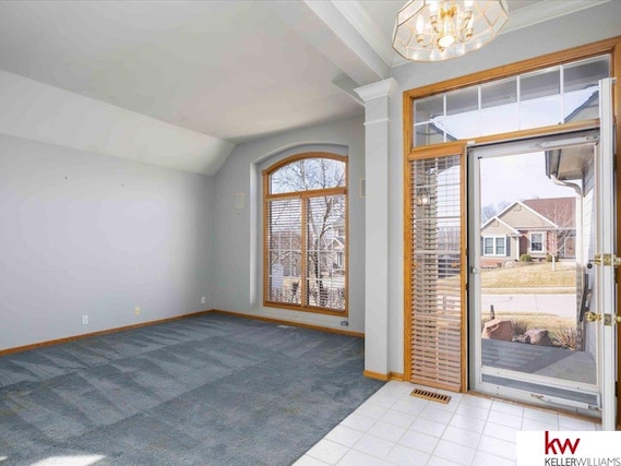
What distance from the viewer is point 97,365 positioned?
366 centimetres

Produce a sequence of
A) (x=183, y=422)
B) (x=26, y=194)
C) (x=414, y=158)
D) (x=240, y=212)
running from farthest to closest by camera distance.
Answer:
(x=240, y=212) > (x=26, y=194) > (x=414, y=158) > (x=183, y=422)

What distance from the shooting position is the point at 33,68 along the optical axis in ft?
11.3

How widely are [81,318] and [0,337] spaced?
2.88ft

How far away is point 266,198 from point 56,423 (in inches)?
171

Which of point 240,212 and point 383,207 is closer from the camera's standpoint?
point 383,207

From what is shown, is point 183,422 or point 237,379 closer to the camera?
point 183,422

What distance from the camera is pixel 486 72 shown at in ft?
9.67

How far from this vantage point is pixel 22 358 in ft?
12.6

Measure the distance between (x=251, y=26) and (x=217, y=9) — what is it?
32 centimetres

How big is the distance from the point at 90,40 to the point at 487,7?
3.23 meters

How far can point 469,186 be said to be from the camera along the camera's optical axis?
10.3 feet

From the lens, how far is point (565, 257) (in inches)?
110

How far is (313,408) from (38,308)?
3.89 meters

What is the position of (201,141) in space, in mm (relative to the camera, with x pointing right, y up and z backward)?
(-1880, 1573, -5757)

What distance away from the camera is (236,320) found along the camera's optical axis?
19.4 feet

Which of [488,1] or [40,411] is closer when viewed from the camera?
[488,1]

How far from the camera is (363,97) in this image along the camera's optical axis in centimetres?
347

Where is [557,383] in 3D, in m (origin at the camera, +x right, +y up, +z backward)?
(1.99, -1.22, -2.79)

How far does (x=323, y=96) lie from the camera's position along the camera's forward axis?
13.9 ft

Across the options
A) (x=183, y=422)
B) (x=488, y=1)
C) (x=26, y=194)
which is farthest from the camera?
(x=26, y=194)

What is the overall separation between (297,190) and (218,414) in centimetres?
384

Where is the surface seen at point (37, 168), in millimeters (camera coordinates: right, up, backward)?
(-3560, 839, -4310)
